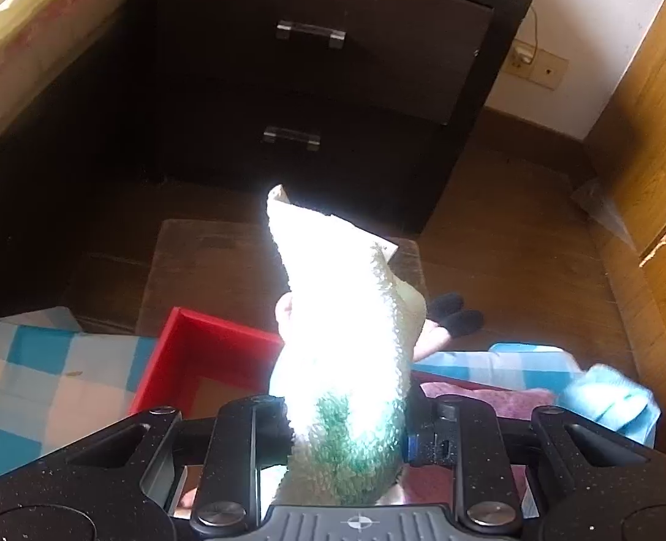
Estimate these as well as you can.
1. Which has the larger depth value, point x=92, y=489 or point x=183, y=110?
point x=183, y=110
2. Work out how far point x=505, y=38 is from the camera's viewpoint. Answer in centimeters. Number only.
53.5
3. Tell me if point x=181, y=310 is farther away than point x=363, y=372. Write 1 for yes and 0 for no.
1
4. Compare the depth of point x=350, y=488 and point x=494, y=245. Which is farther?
point x=494, y=245
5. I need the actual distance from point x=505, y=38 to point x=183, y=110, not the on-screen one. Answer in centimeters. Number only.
49.9
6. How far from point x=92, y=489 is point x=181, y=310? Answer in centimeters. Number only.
23.6
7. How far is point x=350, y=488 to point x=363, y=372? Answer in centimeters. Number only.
3.0
